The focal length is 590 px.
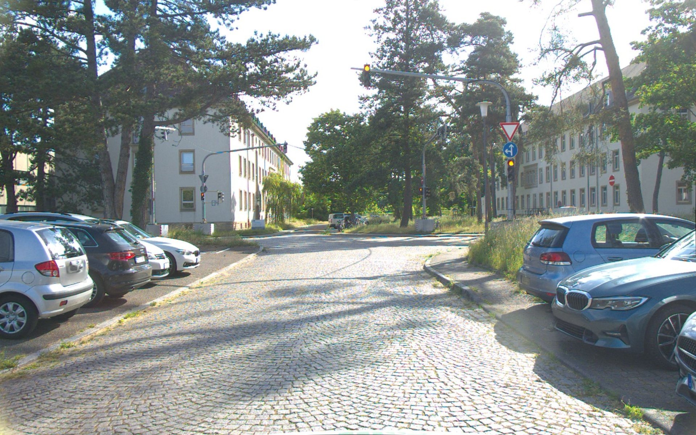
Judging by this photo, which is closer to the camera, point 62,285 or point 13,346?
point 13,346

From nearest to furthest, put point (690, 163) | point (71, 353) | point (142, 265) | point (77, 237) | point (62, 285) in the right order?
1. point (71, 353)
2. point (62, 285)
3. point (77, 237)
4. point (142, 265)
5. point (690, 163)

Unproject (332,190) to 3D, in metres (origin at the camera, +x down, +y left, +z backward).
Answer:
(-2.50, 2.36, -66.82)

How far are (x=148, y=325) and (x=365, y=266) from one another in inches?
378

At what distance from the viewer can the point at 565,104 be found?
2904cm

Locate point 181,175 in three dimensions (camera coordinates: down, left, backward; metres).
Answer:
(-3.48, 16.62, -56.45)

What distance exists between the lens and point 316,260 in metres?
20.6

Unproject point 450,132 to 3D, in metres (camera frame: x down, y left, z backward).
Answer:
(-5.80, -7.23, -43.70)

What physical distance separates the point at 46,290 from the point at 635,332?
712 centimetres

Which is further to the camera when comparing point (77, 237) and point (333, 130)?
point (333, 130)

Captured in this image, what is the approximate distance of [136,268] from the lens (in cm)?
1074

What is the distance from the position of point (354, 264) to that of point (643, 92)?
82.3 ft

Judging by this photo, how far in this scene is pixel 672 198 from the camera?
2259 inches

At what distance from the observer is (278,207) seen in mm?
76535

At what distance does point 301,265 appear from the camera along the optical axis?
18.5 meters

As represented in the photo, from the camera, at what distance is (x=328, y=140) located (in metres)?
65.5

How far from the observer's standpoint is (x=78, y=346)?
770 centimetres

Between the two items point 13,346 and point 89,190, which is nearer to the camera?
point 13,346

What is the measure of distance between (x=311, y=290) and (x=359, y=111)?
42.4 m

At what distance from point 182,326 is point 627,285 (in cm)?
603

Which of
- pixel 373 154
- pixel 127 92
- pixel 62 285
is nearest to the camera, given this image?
pixel 62 285

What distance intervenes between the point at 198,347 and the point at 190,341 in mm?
515

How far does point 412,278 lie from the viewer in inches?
576
